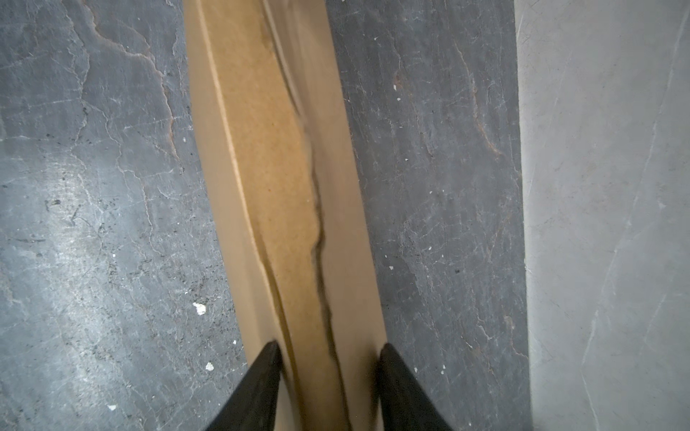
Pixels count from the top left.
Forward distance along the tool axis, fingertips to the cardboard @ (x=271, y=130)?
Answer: 0.012 metres
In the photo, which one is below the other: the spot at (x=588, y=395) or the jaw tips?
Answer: the spot at (x=588, y=395)
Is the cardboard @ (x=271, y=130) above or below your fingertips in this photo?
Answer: above
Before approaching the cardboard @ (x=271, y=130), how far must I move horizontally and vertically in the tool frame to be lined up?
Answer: left: 0.016 metres / up: 0.076 metres
